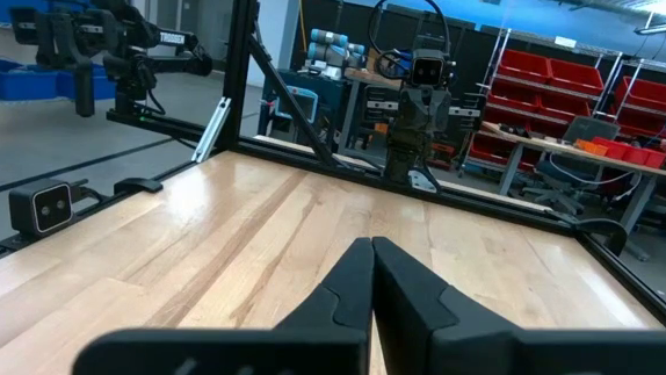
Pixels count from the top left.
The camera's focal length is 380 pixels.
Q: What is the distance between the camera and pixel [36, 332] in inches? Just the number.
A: 11.0
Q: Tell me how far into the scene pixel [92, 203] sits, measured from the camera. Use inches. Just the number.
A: 20.1
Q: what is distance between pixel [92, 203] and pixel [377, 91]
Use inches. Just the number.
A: 17.3
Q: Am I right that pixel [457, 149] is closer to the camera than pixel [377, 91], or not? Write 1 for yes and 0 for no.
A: 0
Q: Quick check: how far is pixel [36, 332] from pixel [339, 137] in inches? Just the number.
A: 111.1
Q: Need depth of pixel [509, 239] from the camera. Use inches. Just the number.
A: 25.7
